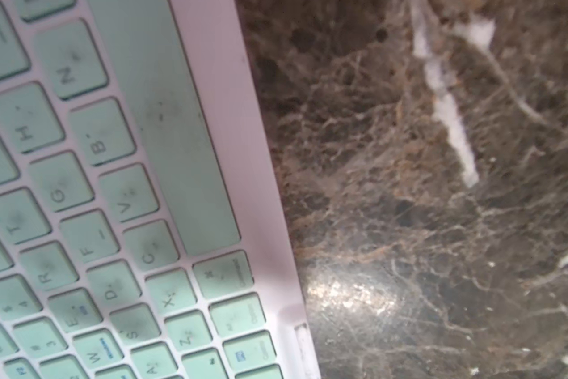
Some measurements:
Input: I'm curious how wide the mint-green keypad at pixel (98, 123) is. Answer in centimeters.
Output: around 1.4 centimeters
